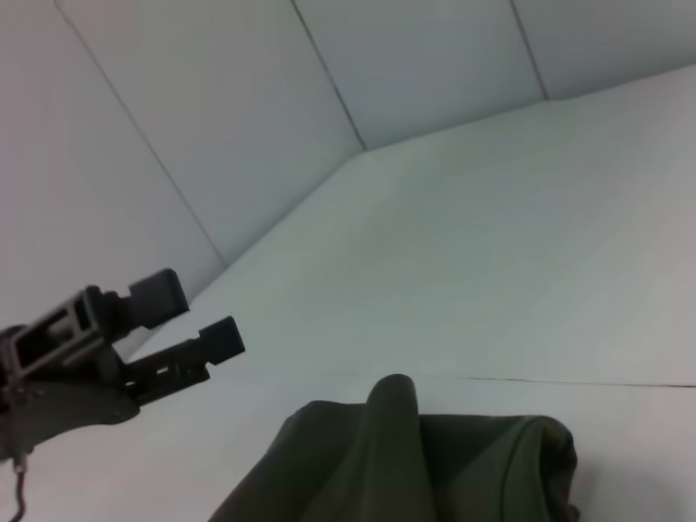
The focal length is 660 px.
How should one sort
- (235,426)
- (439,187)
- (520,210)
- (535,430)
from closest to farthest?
(535,430)
(235,426)
(520,210)
(439,187)

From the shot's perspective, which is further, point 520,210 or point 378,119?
point 378,119

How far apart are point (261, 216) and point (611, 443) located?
2.648ft

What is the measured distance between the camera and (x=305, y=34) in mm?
1168

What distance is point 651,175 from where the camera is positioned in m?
0.625

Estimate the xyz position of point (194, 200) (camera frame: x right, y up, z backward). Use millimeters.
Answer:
(-244, 97, -1008)

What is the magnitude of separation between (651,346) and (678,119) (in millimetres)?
380

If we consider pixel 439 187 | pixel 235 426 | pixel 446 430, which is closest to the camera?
pixel 446 430

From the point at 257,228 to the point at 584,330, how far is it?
708 mm

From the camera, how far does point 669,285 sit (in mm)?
474

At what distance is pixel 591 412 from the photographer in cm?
40.1

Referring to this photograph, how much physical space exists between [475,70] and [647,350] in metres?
0.688

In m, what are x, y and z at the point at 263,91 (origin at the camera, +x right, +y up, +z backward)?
(-0.151, 0.288, -1.106)

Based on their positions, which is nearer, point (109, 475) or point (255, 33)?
point (109, 475)

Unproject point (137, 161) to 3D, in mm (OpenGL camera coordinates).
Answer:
(-308, 146, -943)

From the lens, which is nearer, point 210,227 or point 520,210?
point 520,210

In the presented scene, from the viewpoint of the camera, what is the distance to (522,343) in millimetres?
495

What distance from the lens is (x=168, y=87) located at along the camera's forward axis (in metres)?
0.978

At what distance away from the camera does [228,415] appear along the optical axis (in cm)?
61.3

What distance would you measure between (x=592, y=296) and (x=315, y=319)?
302 mm

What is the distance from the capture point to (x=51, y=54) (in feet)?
2.816

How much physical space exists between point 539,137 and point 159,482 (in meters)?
0.611

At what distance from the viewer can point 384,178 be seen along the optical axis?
103.0 cm
